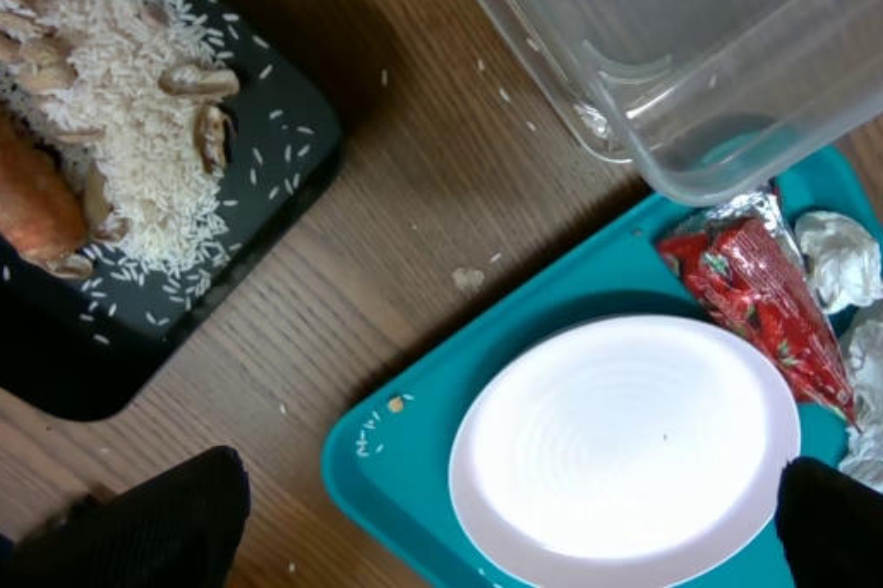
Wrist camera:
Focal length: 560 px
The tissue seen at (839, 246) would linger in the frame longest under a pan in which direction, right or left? right
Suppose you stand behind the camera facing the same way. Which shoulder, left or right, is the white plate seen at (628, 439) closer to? right
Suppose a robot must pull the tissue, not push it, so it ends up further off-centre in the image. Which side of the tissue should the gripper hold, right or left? right
